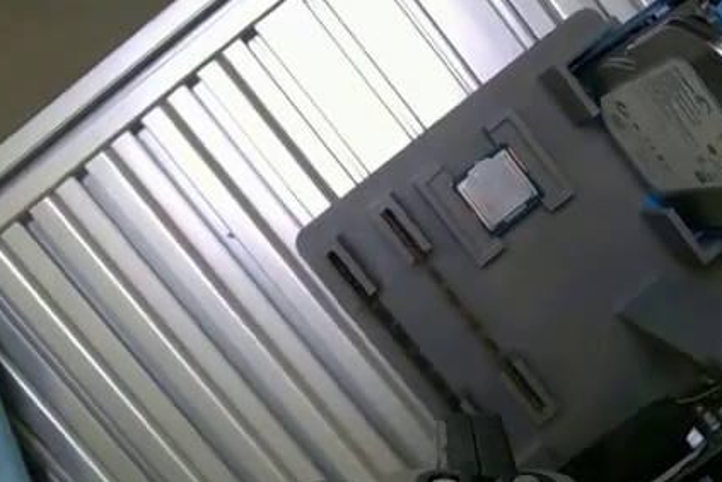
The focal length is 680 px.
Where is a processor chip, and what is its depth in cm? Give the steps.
Position in the image: (497, 190)
Opposite edges: (477, 162), (517, 218)
Size in the image = √((517 − 477)² + (218 − 162)²) = 69 px
Physical size ≈ 3.6 cm
Depth = focal length × physical size / size in the image = 680 × 3.6 / 69 = 35.5 cm
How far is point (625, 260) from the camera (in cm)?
37.0
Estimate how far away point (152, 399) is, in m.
0.38
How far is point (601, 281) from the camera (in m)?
0.37
